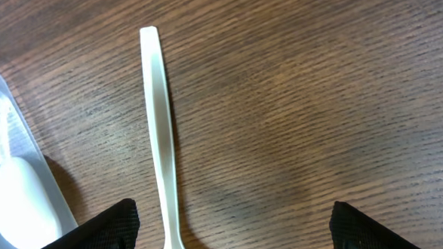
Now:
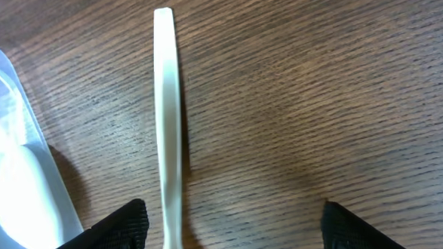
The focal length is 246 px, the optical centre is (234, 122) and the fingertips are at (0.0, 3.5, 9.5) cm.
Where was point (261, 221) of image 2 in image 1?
[245, 215]
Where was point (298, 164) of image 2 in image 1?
[276, 162]
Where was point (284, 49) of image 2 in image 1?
[259, 63]
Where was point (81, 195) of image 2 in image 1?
[78, 200]
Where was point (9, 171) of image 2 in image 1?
[5, 181]
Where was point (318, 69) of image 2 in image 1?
[289, 80]
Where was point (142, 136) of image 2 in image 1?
[134, 143]
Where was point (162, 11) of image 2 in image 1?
[147, 30]
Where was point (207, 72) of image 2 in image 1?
[193, 84]
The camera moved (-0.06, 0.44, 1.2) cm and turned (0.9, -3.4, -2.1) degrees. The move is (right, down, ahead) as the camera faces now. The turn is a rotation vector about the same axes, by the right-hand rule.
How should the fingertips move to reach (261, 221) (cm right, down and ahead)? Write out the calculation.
In image 1: (245, 215)
Lens distortion: small
With the camera's turn undone = (245, 215) rotated by (-0.9, 3.4, 2.1) degrees = (256, 220)
Disparity in x = 256 − 261 = -5 px, too small to triangulate
Depth ≈ 10.3 cm
Right of the camera = (x − centre x) × depth ÷ focal length = (261 − 234) × 10.3 ÷ 246 = 1.1 cm
Down from the camera = (y − centre y) × depth ÷ focal length = (221 − 122) × 10.3 ÷ 246 = 4.1 cm
From the fingertips = (right, down, depth) − fingertips = (1.1, 4.1, 10.3) − (0.0, 3.5, 9.5) = (1.1, 0.6, 0.8) cm
Is that point where the fingertips would close? yes
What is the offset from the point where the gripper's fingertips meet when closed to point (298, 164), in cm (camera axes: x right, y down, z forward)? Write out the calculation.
In image 1: (276, 162)
Lens distortion: small
With the camera's turn undone = (276, 162) rotated by (-0.9, 3.4, 2.1) degrees = (290, 168)
Disparity in x = 290 − 298 = -8 px, too small to triangulate
Depth ≈ 9.6 cm
Right of the camera = (x − centre x) × depth ÷ focal length = (298 − 234) × 9.6 ÷ 246 = 2.5 cm
Down from the camera = (y − centre y) × depth ÷ focal length = (164 − 122) × 9.6 ÷ 246 = 1.6 cm
From the fingertips = (right, down, depth) − fingertips = (2.5, 1.6, 9.6) − (0.0, 3.5, 9.5) = (2.5, -1.9, 0.1) cm
Is that point where the fingertips would close? maybe
